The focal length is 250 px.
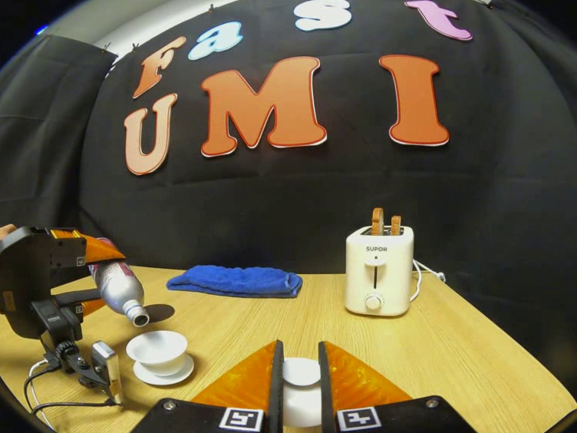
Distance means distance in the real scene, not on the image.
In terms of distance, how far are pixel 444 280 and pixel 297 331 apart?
426 millimetres

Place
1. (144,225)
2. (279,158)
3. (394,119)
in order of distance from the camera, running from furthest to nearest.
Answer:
(144,225) > (279,158) > (394,119)

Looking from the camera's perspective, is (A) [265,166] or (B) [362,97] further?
(A) [265,166]

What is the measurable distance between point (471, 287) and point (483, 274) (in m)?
0.053

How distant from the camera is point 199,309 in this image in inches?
18.45

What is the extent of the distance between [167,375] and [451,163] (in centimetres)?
69.1

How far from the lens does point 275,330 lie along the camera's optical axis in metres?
0.375

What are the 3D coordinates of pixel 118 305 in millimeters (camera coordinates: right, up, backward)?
(-211, -118, -228)

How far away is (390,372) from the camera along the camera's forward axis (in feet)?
0.721

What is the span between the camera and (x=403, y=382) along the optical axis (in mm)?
194

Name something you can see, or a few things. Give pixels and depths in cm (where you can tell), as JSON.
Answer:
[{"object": "table", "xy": [456, 368], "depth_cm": 18.8}, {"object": "white teacup lid", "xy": [301, 395]}, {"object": "folded blue cloth", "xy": [235, 280], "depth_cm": 59.6}, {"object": "bottle", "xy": [119, 288]}, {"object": "cream toaster", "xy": [378, 270], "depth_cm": 36.9}, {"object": "cable", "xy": [57, 403]}]

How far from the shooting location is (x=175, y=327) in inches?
14.83

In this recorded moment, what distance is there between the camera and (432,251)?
0.532m

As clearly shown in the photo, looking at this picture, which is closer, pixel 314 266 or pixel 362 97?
pixel 362 97

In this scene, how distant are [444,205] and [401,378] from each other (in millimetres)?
454

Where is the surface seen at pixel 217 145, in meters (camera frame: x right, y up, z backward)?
(-0.206, 0.237, -0.665)

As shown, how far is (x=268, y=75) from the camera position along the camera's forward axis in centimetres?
58.9

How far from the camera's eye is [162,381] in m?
0.197
